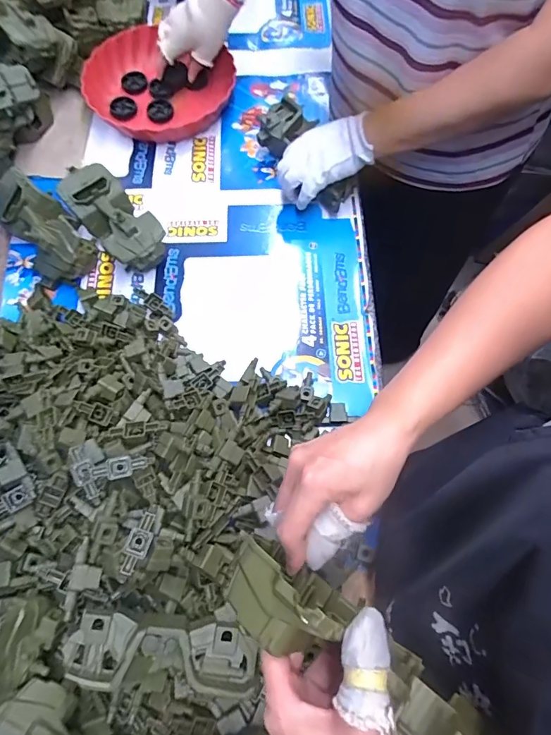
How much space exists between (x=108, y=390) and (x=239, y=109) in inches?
21.55

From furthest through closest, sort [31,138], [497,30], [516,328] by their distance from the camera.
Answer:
[31,138] > [497,30] > [516,328]

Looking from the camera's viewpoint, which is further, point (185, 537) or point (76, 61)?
point (76, 61)

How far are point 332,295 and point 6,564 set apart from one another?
1.613 feet

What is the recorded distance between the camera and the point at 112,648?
37.8 centimetres

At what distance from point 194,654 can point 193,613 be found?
0.038 metres

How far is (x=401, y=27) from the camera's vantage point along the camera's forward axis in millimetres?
468

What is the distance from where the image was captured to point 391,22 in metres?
0.475

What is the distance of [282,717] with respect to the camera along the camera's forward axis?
9.09 inches

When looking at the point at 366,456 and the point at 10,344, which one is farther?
the point at 10,344

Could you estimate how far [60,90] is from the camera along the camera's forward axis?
0.723 metres

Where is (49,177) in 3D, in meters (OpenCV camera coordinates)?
(-0.358, -0.301, 0.683)

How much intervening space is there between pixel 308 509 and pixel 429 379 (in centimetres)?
12.5

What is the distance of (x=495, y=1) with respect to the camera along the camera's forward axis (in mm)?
398

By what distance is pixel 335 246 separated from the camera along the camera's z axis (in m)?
0.639

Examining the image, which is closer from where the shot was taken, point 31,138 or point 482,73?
point 482,73

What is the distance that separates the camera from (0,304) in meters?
0.605

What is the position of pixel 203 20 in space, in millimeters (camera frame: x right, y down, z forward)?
(-112, -536, 668)

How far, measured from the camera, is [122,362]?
1.743 feet

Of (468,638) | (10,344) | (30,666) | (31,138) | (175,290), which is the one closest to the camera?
(468,638)

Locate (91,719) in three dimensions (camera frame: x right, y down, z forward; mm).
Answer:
(-172, 329, 403)

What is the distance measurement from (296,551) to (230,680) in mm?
202

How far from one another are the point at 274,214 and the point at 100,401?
383mm
